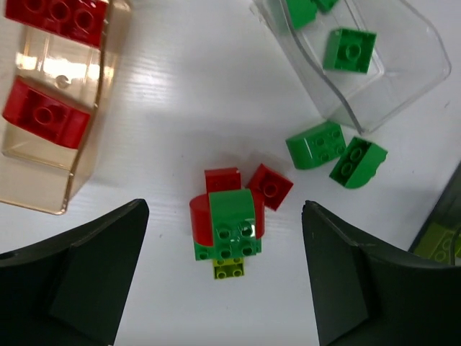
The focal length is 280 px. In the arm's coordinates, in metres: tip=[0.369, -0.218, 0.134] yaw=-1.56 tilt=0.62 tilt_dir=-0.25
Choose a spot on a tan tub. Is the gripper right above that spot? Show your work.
Tan tub: at (43, 169)
Going straight down, the gripper lands at: (201, 157)
Offset right in the image ≈ -0.138 m
Offset up in the image ≈ -0.008 m
Image right, in the arm's axes = (cos(yaw), sin(yaw)) = (cos(-1.56), sin(-1.56)) = (0.011, -1.000)
Image up, in the arm's axes = (-sin(yaw), cos(yaw)) = (1.000, 0.011)
Move = offset right × image right + offset up × image up = -0.138 × (0.011, -1.000) + (-0.008) × (1.000, 0.011) = (-0.010, 0.138) m
Goal = tip + move = (0.369, -0.218) + (-0.010, 0.138) = (0.359, -0.080) m
Length of the move = √((-0.010)² + 0.138²) = 0.138 m
Lined up (within 0.02 m)? 0.138 ≥ 0.02, so no
